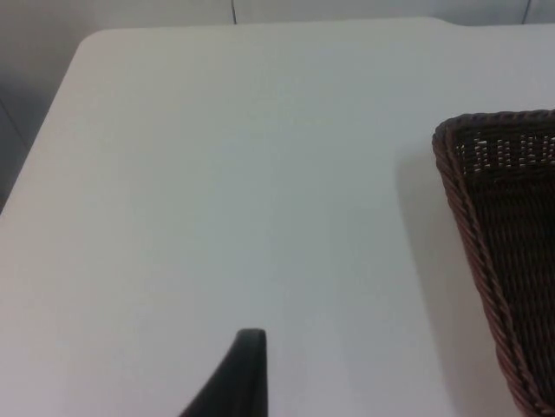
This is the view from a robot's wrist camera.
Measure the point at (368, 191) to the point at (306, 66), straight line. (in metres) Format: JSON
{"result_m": 0.225}
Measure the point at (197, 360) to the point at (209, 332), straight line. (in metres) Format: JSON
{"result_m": 0.025}
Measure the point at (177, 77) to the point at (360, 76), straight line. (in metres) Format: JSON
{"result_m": 0.227}
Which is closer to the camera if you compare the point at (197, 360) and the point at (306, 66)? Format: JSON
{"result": "point at (197, 360)"}
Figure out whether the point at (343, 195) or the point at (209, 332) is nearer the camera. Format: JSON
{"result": "point at (209, 332)"}
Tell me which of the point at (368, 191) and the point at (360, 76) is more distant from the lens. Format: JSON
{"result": "point at (360, 76)"}
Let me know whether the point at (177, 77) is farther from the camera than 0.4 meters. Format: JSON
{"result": true}
